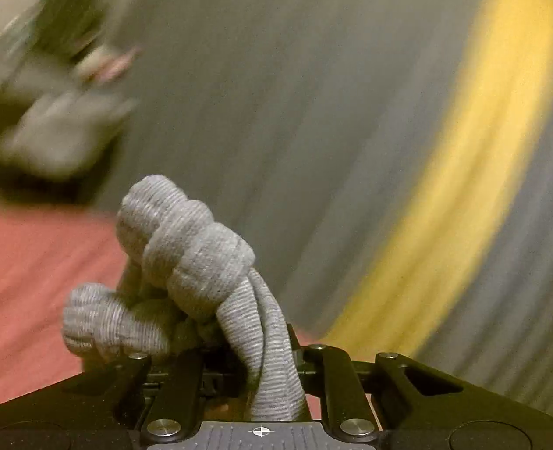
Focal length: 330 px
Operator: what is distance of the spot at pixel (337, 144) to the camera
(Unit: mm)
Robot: 1202 mm
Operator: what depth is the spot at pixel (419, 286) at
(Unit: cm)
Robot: 114.1 cm
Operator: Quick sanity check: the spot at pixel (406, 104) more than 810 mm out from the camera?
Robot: yes
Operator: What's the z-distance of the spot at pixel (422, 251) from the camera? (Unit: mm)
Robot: 1143 mm
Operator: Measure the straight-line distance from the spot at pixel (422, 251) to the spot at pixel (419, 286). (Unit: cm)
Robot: 13.2 cm
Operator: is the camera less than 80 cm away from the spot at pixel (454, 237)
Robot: no
